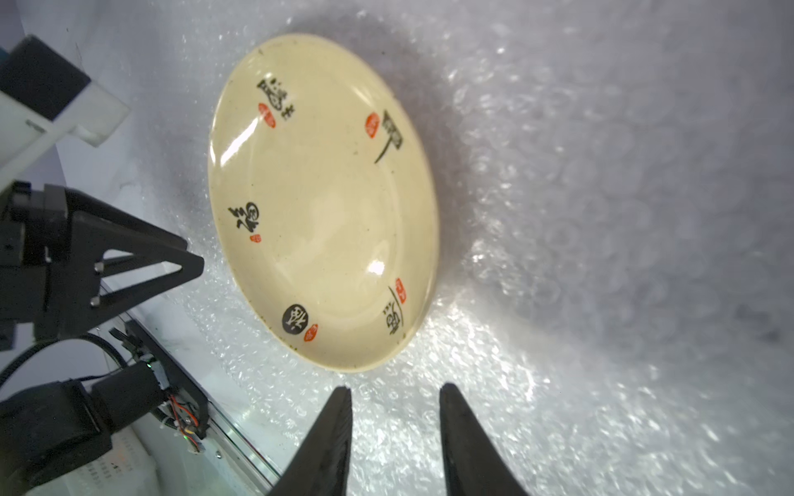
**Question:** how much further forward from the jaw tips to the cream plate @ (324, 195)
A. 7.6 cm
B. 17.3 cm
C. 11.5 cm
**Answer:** A

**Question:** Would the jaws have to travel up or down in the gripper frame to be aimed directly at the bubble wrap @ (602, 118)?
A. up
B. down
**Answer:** A

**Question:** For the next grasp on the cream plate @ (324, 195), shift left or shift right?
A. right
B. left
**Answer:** B

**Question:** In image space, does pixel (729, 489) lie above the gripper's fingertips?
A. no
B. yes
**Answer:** A

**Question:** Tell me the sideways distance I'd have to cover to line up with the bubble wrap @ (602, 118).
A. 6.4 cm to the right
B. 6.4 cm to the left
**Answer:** A

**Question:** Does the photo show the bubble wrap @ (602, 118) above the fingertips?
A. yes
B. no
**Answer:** A

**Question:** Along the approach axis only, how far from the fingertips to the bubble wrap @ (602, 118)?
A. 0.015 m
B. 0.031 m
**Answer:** B

